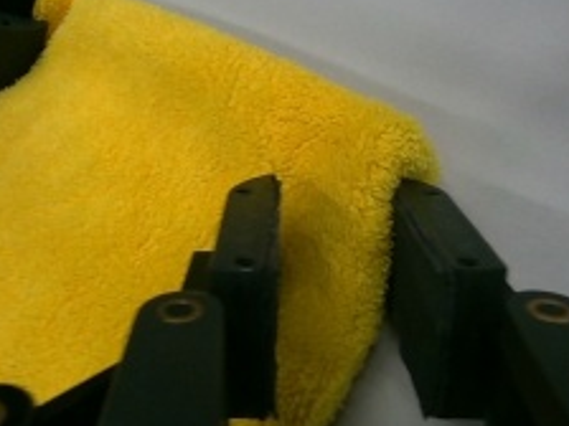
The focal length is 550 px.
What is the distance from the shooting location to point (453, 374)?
7.5 cm

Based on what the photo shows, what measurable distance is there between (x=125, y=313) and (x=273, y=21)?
9.4 centimetres

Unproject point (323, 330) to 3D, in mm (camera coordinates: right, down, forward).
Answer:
(6, 19, 90)

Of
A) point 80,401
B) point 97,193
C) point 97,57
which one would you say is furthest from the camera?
point 97,57

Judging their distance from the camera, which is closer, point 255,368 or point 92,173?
point 255,368

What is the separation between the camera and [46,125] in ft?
0.448

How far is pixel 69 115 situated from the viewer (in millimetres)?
137

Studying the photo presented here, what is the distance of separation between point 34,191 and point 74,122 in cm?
2.1

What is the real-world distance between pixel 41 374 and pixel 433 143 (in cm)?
9.1

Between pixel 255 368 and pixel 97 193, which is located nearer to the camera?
pixel 255 368

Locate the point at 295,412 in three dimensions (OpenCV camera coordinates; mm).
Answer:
(2, 31, 87)

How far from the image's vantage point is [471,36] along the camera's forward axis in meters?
0.133

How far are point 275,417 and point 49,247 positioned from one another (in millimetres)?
59

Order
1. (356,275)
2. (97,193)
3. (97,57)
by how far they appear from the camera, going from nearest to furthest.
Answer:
(356,275)
(97,193)
(97,57)

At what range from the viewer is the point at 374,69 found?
13.7 centimetres

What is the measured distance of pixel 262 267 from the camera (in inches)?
2.89

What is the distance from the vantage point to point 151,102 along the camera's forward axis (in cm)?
12.8

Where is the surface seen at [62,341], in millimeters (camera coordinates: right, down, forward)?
(-39, 23, 99)

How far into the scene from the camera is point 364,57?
5.50 inches

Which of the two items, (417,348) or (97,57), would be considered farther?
(97,57)

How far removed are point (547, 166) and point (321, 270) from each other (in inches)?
2.22

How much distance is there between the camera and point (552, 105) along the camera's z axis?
11.9cm

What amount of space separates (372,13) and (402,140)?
65 mm
